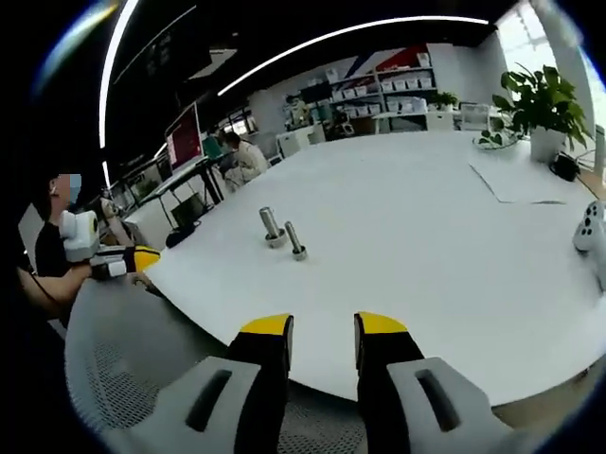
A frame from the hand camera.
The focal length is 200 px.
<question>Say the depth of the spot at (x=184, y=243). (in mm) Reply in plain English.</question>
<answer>Approximately 477 mm.</answer>
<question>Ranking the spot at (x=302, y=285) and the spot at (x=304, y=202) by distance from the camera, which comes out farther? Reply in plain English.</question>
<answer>The spot at (x=304, y=202) is the more distant one.</answer>
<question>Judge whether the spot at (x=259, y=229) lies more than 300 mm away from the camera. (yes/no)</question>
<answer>yes</answer>
